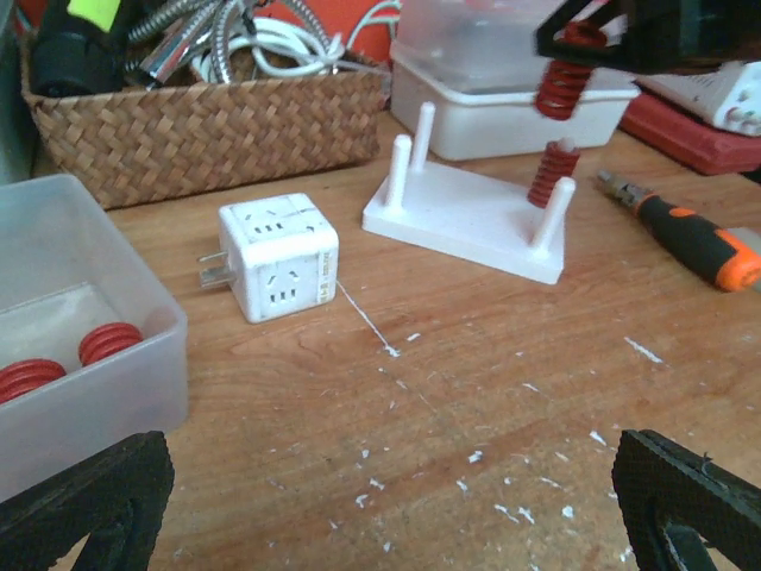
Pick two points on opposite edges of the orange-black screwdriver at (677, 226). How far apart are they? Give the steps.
Physical size: about 3.8 cm
Opposite edges: (664, 247), (689, 209)
Size in pixels = sqrt((689 - 664)^2 + (247 - 209)^2) = 45 px
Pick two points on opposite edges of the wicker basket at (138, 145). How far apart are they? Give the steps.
Physical size: about 25.8 cm
Opposite edges: (39, 127), (378, 149)
Size in pixels = sqrt((378 - 39)^2 + (149 - 127)^2) = 340 px
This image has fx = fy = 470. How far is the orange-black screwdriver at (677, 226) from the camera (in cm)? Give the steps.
Distance from the camera = focal length * physical size / size in pixels = 470 * 3.8 / 45 = 39.7 cm
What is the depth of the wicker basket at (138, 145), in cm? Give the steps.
Distance from the camera = focal length * physical size / size in pixels = 470 * 25.8 / 340 = 35.7 cm
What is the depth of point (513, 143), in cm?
50.1
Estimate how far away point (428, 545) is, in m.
0.20
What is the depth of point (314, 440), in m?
0.23
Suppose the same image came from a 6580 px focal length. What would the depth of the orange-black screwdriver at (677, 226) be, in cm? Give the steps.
Distance from the camera = focal length * physical size / size in pixels = 6580 * 3.8 / 45 = 555.6 cm
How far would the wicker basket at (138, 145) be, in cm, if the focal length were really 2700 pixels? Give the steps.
Distance from the camera = focal length * physical size / size in pixels = 2700 * 25.8 / 340 = 204.9 cm
